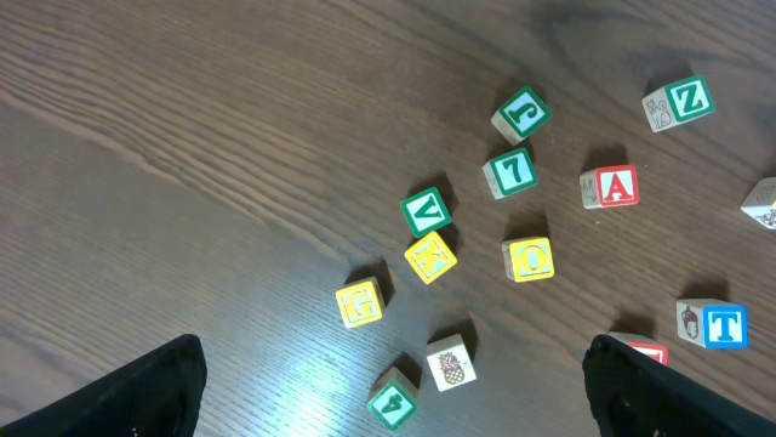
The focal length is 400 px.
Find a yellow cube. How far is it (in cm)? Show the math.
Position in the image: (432, 260)
Edge pixels: (418, 241), (442, 274)
Apparent size = √((442 − 418)² + (274 − 241)²) = 41 px
Real size ≈ 3.0 cm
Depth = focal length × real size ÷ apparent size = 400 × 3.0 ÷ 41 = 29.3 cm
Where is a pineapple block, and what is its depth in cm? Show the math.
Position in the image: (449, 358)
Edge pixels: (430, 370), (468, 356)
Apparent size = √((468 − 430)² + (370 − 356)²) = 40 px
Real size ≈ 3.0 cm
Depth = focal length × real size ÷ apparent size = 400 × 3.0 ÷ 40 = 30.0 cm
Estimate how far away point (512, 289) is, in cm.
32.5
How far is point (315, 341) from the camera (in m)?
0.334
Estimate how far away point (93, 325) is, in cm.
34.7
